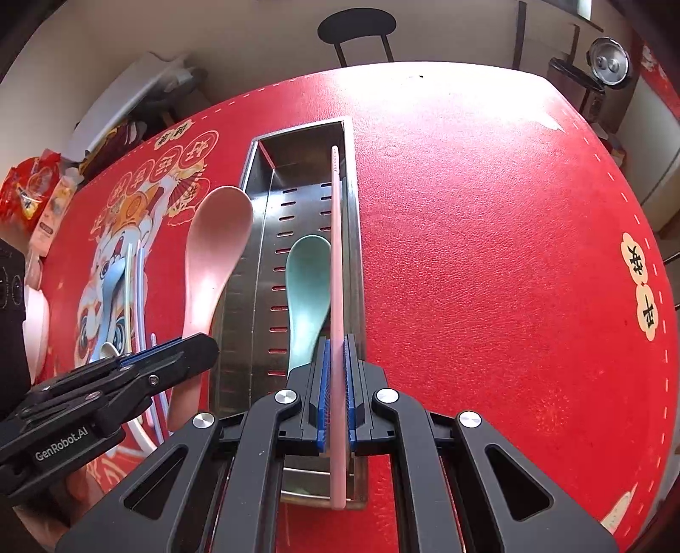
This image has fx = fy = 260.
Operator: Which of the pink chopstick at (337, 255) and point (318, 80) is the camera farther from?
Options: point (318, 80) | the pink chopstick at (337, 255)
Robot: point (318, 80)
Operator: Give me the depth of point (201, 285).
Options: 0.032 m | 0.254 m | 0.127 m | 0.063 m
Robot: 0.127 m
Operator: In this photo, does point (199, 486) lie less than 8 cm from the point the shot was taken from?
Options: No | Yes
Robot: Yes
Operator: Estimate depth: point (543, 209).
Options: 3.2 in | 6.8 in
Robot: 6.8 in
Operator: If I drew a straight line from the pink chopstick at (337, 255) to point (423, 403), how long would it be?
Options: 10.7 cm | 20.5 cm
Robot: 10.7 cm
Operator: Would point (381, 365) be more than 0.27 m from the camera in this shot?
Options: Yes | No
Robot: No
